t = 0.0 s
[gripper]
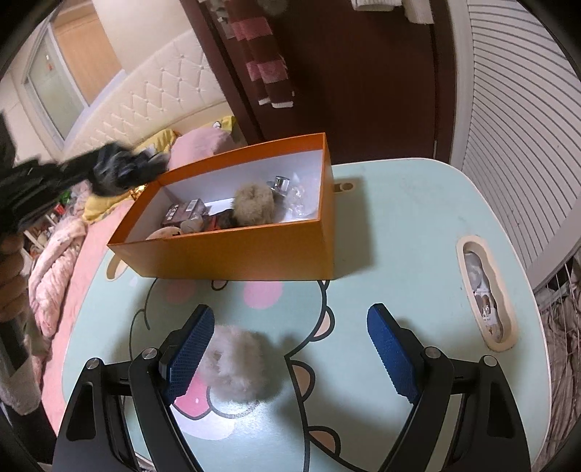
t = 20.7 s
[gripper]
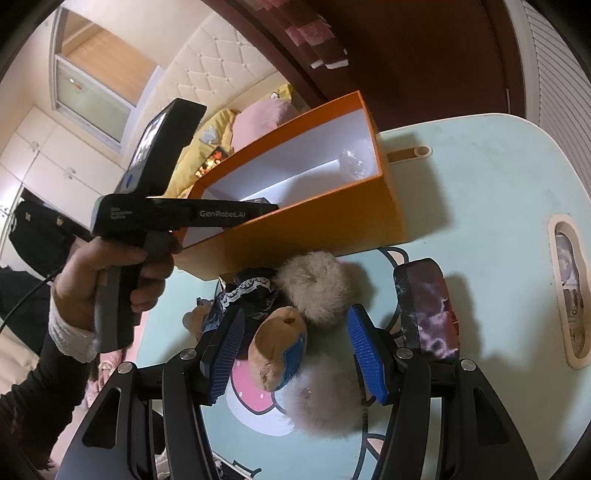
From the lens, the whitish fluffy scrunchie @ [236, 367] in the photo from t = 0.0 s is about 119 mm away.
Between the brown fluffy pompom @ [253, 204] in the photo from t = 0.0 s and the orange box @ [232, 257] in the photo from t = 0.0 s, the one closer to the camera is the orange box.
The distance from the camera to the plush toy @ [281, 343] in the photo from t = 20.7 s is 120 mm.
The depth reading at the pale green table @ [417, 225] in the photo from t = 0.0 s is 189 mm.
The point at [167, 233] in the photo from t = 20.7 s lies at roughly 160 mm from the camera.
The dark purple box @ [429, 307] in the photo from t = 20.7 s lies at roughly 91 mm from the camera.
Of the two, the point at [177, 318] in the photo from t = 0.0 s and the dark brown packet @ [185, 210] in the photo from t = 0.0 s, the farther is the dark brown packet @ [185, 210] in the photo from t = 0.0 s.
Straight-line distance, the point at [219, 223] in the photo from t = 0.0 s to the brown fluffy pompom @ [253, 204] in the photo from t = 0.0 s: 39 mm.
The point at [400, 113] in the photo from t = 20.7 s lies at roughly 650 mm from the camera.
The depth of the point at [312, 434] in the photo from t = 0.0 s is 105 mm.
